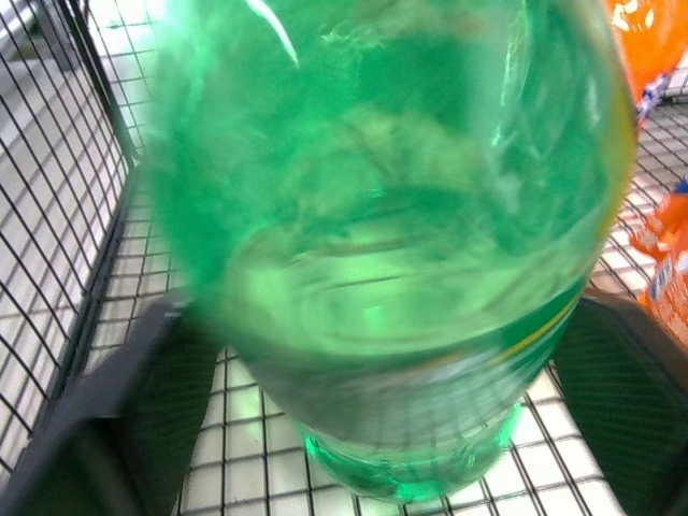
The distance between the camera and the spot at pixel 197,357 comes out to 8 cm.
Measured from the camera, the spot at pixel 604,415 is 7 cm away.
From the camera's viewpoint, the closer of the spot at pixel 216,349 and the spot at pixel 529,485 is the spot at pixel 216,349.
